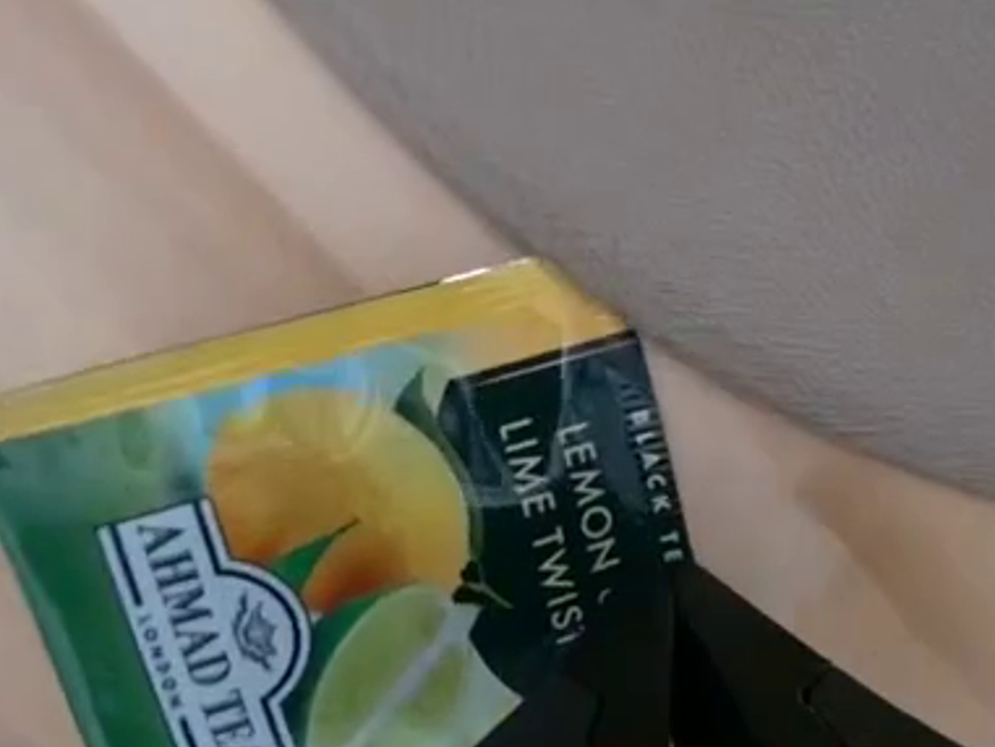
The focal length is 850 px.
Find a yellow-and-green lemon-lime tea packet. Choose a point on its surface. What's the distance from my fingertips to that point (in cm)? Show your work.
Where the fingertips would meet: pixel (670, 607), depth ≈ 11.0 cm
Yellow-and-green lemon-lime tea packet: pixel (332, 505), depth ≈ 10.0 cm
Forward = object depth - fingertip depth = 10.0 - 11.0 = -1.0 cm
Right of the fingertips ≈ -4.1 cm
Down from the fingertips ≈ -1.4 cm
Straight-line distance = √(forward² + right² + down²) = √((-1.0)² + (-4.1)² + (-1.4)²) = 4.4 cm
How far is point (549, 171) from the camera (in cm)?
9.7
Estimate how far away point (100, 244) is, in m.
0.094
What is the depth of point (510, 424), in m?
0.101
